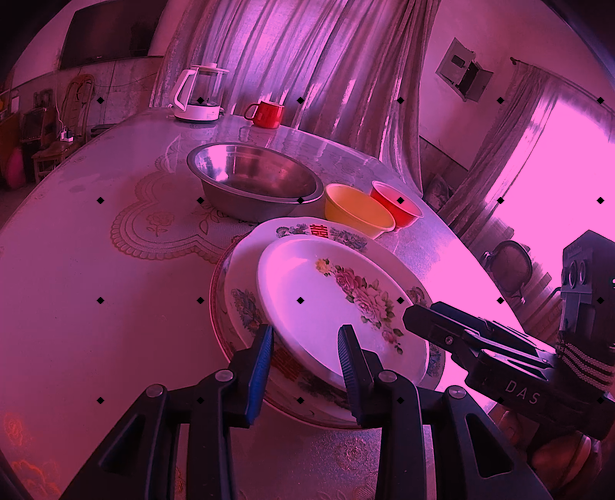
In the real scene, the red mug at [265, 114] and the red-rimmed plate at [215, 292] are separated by 68.1 centimetres, point to point.
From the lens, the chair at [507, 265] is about 151.8 centimetres away.
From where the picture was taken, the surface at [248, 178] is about 30.2 centimetres away.
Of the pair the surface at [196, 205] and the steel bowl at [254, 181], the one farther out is the steel bowl at [254, 181].
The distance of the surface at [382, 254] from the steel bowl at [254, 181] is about 19.6 centimetres.
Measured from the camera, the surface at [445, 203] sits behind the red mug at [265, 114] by 166.0 centimetres.
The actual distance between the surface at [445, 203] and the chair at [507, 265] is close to 105.9 centimetres.
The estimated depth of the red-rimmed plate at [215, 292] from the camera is 14.4 centimetres.
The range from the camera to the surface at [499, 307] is 40.6 centimetres.
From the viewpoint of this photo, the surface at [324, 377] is 11.1 centimetres away.
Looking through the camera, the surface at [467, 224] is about 203.9 centimetres away.
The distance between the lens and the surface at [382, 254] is 24.5 centimetres.
